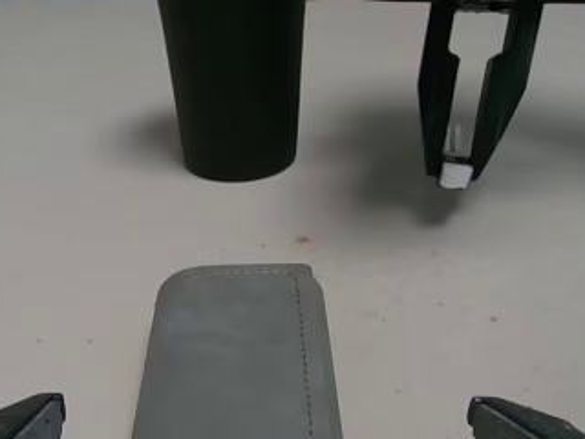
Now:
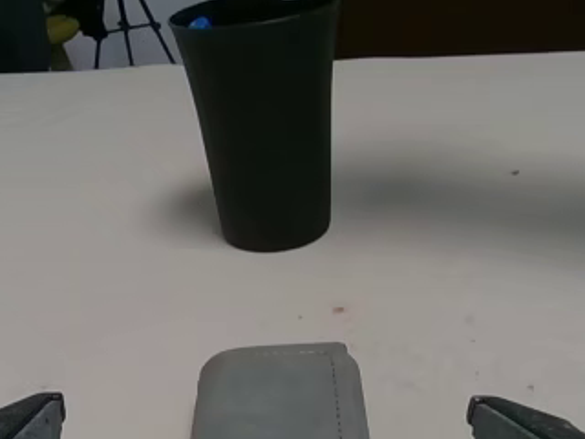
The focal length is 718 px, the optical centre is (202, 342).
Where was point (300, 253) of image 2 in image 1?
[265, 183]
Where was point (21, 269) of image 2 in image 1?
out of view
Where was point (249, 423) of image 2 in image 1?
[208, 340]
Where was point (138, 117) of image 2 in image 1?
[99, 45]
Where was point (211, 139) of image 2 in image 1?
[176, 57]
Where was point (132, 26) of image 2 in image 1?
out of view
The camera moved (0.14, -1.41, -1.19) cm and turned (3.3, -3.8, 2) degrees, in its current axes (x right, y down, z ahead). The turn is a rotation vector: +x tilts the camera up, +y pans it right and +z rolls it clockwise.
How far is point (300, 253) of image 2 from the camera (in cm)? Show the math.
Same point in image 1: (265, 183)
Lens distortion: small
With the camera's turn undone = (265, 183) rotated by (-3.3, 3.8, -2) degrees = (307, 222)
Shift in y = 222 - 253 = -31 px
Pixels from centre = 222 - 342 = -120 px
Depth = (focal length * move down - pixels from centre * move ahead) / shift = (718 * (-1.41) - (-120) * (-1.19)) / (-31) = (-1012.38 - 142.8) / (-31) = -1155.18 / (-31) = 37.3 cm
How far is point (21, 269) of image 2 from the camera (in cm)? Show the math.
Same point in image 1: out of view, so can't triangulate
Estimated depth ~ 40.2 cm
